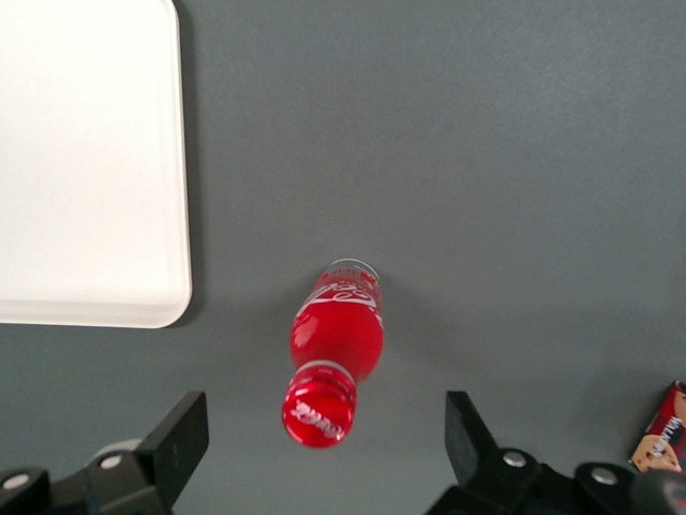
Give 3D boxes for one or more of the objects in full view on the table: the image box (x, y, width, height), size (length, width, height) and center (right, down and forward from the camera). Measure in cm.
red soda bottle: [282, 259, 102, 188], [4.7, 3.9, 18.3], [-0.1, 3.5, 24.1] cm

